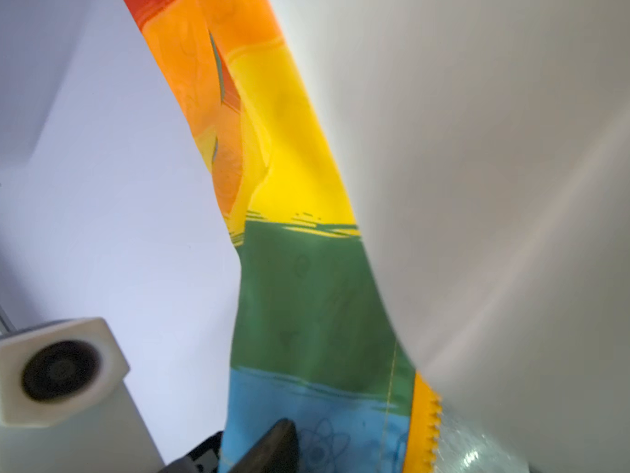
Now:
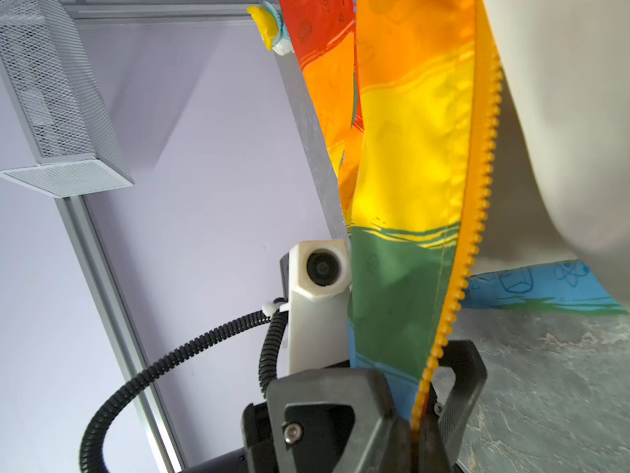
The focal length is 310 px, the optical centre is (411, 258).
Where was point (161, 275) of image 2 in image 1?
[56, 293]
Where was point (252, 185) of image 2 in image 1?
[164, 176]
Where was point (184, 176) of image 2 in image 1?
[70, 171]
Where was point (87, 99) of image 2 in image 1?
out of view
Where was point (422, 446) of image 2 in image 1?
on the gripper
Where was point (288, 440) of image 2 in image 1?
moved
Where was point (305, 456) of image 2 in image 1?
moved
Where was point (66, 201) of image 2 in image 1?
out of view
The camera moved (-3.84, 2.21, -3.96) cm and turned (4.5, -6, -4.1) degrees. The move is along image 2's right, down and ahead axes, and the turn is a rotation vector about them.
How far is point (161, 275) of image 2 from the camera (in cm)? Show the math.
In image 1: (56, 293)
Lens distortion: small
With the camera's turn undone = (56, 293) rotated by (-4.5, 6, 4.1) degrees = (119, 291)
Shift in x = 119 - 161 = -42 px
Pixels from centre = 119 - 411 = -292 px
Depth = (focal length × move right - pixels from centre × move ahead) / shift = (310 × (-3.84) - (-292) × (-3.96)) / (-42) = (-1190.4 - 1156.32) / (-42) = -2346.72 / (-42) = 55.9 cm
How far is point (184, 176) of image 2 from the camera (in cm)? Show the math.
In image 1: (70, 171)
Lens distortion: small
With the camera's turn undone = (70, 171) rotated by (-4.5, 6, 4.1) degrees = (145, 184)
Shift in x = 145 - 184 = -39 px
Pixels from centre = 145 - 411 = -266 px
Depth = (focal length × move right - pixels from centre × move ahead) / shift = (310 × (-3.84) - (-266) × (-3.96)) / (-39) = (-1190.4 - 1053.36) / (-39) = -2243.76 / (-39) = 57.5 cm
